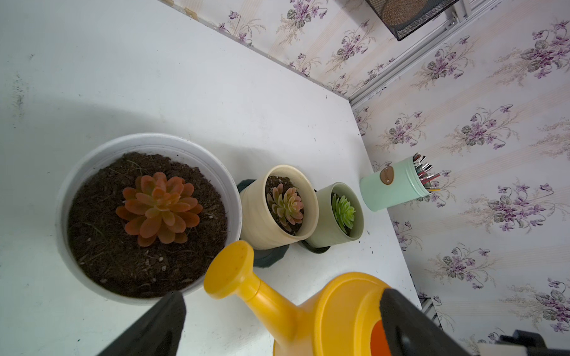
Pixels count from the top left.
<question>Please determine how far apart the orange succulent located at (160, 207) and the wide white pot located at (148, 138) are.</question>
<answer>6.0 centimeters</answer>
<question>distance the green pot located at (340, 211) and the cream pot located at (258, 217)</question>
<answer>17.3 centimeters</answer>
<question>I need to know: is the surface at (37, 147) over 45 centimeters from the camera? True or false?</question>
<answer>False</answer>
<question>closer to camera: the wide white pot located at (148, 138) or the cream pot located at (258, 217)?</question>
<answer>The wide white pot</answer>
